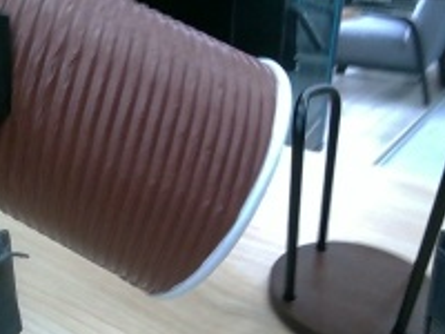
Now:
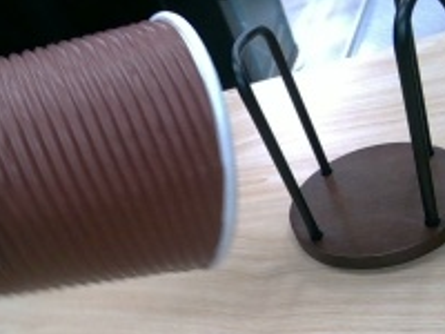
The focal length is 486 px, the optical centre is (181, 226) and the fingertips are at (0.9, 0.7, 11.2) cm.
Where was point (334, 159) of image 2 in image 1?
[333, 241]
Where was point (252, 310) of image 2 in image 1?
out of view
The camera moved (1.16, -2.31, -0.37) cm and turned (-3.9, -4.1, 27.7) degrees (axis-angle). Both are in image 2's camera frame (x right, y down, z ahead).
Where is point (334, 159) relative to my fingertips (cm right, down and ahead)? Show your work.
In image 1: (333, 241)
Lens distortion: small
Corrected for the turn = (333, 241) rotated by (3.9, 4.1, -27.7) degrees = (353, 126)
Disparity in y = 126 - 159 = -33 px
Pixels from centre = 126 - 226 = -100 px
Depth = (focal length * move down - pixels from centre * move ahead) / disparity = (486 * (-2.31) - (-100) * (-0.37)) / (-33) = (-1122.66 - 37) / (-33) = -1159.66 / (-33) = 35.1 cm
Right of the camera = (x - centre x) * depth / focal length = (334 - 181) * 35.1 / 486 = 11.1 cm
Down from the camera = (y - centre y) * depth / focal length = (159 - 226) * 35.1 / 486 = -4.8 cm
From the fingertips = (right, down, depth) - fingertips = (11.1, -4.8, 35.1) - (0.9, 0.7, 11.2) = (10.2, -5.5, 23.9) cm
Is that point where the fingertips would close? no
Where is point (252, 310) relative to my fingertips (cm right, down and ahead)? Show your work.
In image 1: out of view, so can't triangulate
Estimated depth: about 29.2 cm
Right of the camera = (x - centre x) * depth / focal length = (252 - 181) * 29.2 / 486 = 4.3 cm
Down from the camera = (y - centre y) * depth / focal length = (310 - 226) * 29.2 / 486 = 5.0 cm
From the fingertips = (right, down, depth) - fingertips = (4.3, 5.0, 29.2) - (0.9, 0.7, 11.2) = (3.4, 4.3, 18.0) cm
Is that point where the fingertips would close? no
